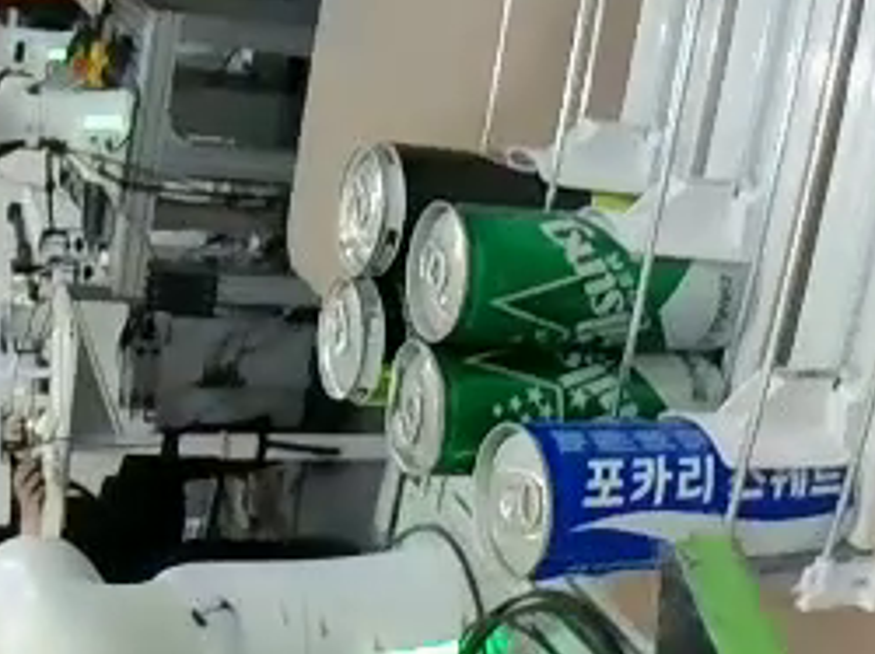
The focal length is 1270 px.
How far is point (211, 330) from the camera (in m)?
3.664
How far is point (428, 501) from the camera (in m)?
1.125
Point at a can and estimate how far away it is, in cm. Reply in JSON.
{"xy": [572, 498], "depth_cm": 39.1}
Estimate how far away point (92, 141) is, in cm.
271.9
